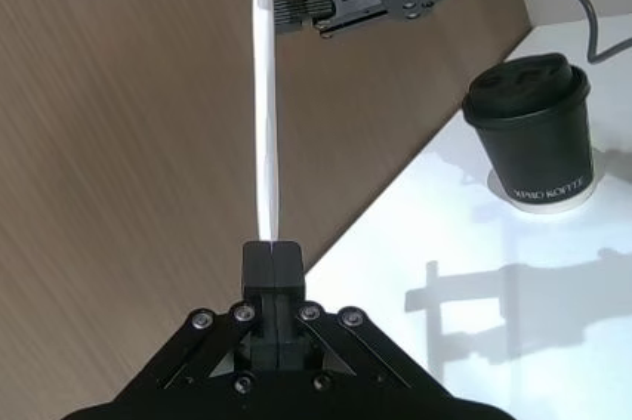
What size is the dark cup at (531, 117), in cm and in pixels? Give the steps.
True size ≈ 11.1 cm
Opposite edges: (513, 61), (560, 201)
Apparent size = √((560 − 513)² + (201 − 61)²) = 148 px
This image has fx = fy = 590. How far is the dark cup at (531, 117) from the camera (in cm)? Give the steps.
Depth = focal length × true size ÷ apparent size = 590 × 11.1 ÷ 148 = 44.2 cm
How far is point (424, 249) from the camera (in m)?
0.474
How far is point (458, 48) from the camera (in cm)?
67.1
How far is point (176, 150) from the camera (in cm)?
43.5
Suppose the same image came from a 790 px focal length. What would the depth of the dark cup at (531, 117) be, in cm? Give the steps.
Depth = focal length × true size ÷ apparent size = 790 × 11.1 ÷ 148 = 59.2 cm
